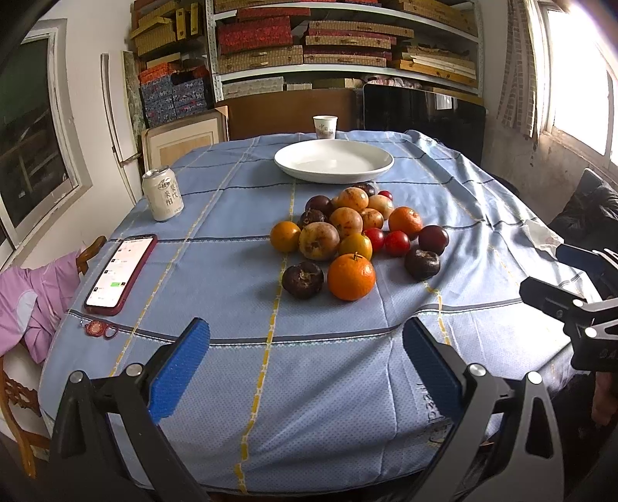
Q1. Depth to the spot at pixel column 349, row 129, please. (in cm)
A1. It's roughly 138 cm from the lens.

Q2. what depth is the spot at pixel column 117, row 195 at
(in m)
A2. Somewhere near 1.13 m.

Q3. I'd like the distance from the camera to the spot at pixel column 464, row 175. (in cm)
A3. Roughly 46 cm from the viewpoint.

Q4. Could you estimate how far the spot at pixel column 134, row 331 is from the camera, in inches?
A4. The camera is 8 in from the spot at pixel column 134, row 331.

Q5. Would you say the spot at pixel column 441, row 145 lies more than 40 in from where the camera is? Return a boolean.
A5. False

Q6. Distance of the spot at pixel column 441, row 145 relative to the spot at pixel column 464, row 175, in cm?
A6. Best guess: 27 cm.

